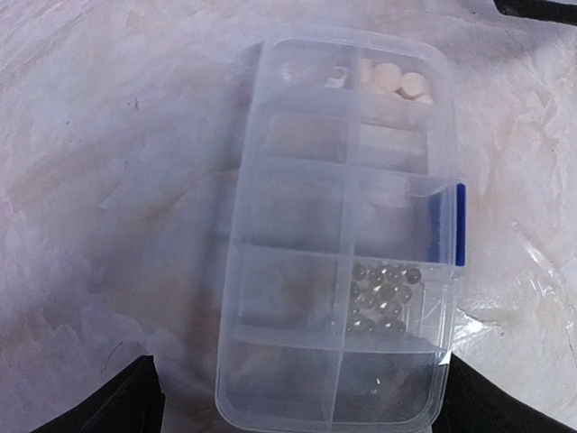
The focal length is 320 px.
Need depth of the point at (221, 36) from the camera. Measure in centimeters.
12.0
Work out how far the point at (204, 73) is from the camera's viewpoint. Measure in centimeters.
11.6
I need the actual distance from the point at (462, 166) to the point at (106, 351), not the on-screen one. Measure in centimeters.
15.0
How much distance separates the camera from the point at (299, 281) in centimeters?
10.2
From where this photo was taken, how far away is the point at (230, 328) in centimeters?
9.9
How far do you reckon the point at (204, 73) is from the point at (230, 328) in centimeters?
9.7
